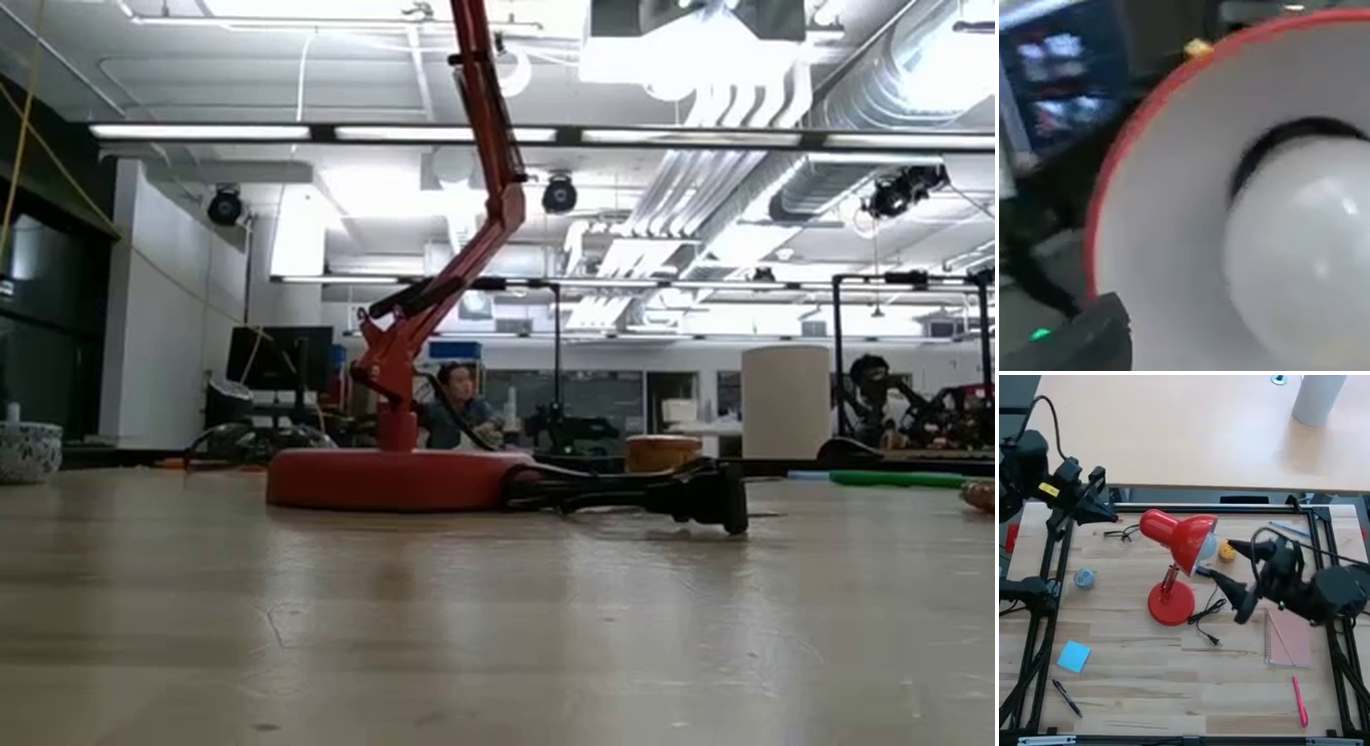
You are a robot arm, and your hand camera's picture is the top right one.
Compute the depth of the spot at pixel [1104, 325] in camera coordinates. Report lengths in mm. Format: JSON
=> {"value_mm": 94}
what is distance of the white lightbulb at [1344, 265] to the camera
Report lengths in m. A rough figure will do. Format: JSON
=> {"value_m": 0.14}
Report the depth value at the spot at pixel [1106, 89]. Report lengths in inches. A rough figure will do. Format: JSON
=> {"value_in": 43}
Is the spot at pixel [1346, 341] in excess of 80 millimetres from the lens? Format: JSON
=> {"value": true}
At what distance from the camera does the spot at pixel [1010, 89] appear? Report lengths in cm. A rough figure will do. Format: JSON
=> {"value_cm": 135}
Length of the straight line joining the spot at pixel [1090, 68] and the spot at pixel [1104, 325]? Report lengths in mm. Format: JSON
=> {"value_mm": 1047}
